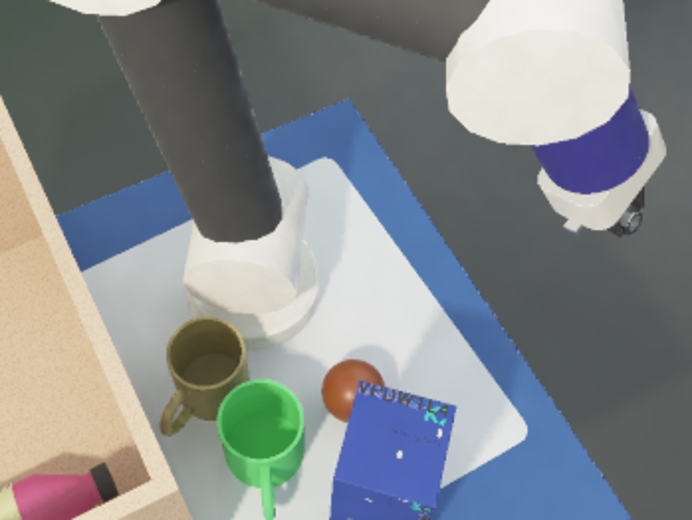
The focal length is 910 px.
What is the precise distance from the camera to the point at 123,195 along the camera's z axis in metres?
0.928

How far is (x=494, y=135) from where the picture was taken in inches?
21.43

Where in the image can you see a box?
(389, 473)

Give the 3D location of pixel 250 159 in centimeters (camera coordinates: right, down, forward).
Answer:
(-7.1, -7.3, 65.8)

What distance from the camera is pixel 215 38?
557 millimetres

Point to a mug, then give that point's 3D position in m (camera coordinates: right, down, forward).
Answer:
[262, 433], at (-0.076, 0.154, 0.805)

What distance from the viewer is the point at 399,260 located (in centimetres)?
90.2

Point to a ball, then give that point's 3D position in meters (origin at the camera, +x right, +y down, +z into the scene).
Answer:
(346, 386), at (-0.002, 0.107, 0.776)

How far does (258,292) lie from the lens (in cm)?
76.4

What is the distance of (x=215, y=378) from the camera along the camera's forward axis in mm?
829

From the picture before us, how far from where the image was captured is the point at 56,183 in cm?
174.4

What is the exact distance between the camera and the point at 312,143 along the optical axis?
96.9 centimetres
